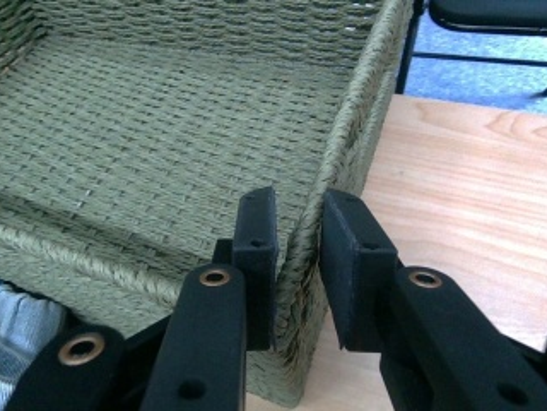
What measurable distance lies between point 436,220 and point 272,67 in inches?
7.37

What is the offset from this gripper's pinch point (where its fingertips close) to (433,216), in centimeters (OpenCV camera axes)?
(9.5, 0.1, 12.2)

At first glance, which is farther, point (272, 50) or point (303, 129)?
point (272, 50)

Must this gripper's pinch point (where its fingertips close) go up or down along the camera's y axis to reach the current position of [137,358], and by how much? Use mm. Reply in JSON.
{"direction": "down", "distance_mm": 20}

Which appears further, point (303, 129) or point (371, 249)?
point (303, 129)

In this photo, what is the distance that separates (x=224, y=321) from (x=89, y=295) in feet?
0.404

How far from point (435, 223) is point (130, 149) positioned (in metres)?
0.226

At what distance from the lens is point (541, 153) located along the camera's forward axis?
0.835ft

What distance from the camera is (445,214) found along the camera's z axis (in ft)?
0.770

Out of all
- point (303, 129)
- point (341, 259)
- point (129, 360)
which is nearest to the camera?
point (129, 360)

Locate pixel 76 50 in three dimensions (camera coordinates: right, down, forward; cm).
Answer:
(-20.4, -16.0, 37.4)

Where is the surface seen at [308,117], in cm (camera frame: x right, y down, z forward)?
(2.7, -6.8, 28.7)

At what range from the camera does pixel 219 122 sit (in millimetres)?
295

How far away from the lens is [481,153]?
0.259 m

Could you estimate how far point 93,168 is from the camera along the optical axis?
28.1cm

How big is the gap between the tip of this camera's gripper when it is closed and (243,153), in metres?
0.170

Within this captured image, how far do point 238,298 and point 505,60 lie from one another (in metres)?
1.353

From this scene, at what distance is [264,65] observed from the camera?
1.068 ft

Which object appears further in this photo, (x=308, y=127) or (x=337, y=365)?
(x=308, y=127)

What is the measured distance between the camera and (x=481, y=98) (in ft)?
3.529

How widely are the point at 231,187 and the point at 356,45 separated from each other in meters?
0.150

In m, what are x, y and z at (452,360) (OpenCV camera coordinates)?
(0.025, 0.022, 0.052)

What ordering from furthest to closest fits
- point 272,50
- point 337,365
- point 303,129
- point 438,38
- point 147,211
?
1. point 438,38
2. point 272,50
3. point 303,129
4. point 147,211
5. point 337,365

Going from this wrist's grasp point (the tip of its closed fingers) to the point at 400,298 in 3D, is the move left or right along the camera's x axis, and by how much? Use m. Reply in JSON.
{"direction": "right", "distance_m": 0.018}

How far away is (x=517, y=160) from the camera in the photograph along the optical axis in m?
0.253

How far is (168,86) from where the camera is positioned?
32.7cm

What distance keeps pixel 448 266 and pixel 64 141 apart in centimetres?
30.0
